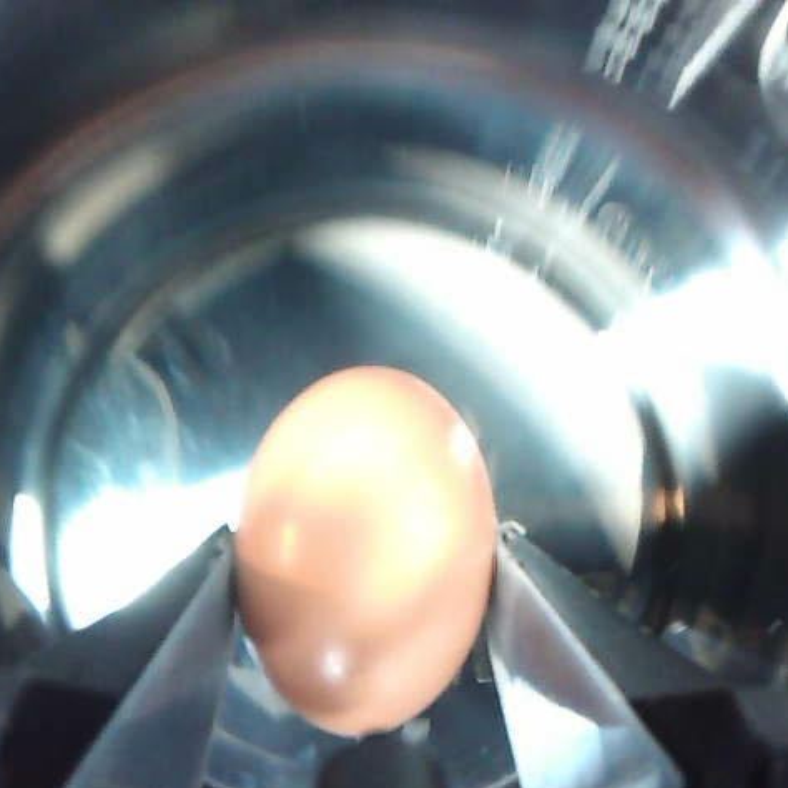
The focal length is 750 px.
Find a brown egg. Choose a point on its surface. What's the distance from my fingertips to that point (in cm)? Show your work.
Where the fingertips would meet: pixel (371, 541), depth ≈ 13.4 cm
Brown egg: pixel (368, 531), depth ≈ 10.6 cm
Forward = object depth - fingertip depth = 10.6 - 13.4 = -2.8 cm
Right of the fingertips ≈ 0.0 cm
Down from the fingertips ≈ -0.7 cm
Straight-line distance = √(forward² + right² + down²) = √((-2.8)² + 0.0² + (-0.7)²) = 2.9 cm
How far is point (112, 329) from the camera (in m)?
0.20
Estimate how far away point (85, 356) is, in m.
0.20
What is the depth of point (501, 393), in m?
0.19
